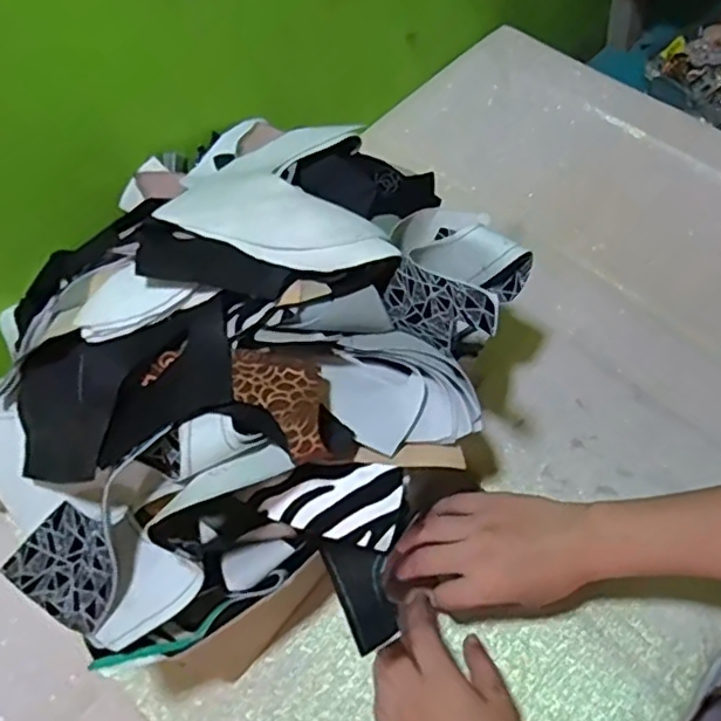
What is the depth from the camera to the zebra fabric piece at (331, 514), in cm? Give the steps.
Opposite edges: (255, 493), (409, 521)
Actual size across the line of sight ≈ 9.8 cm
Size in pixels = √((409 − 255)² + (521 − 493)²) = 157 px
Focal length ≈ 670 px
Distance from the camera = focal length × actual size ÷ size in pixels = 670 × 9.8 ÷ 157 = 41.8 cm
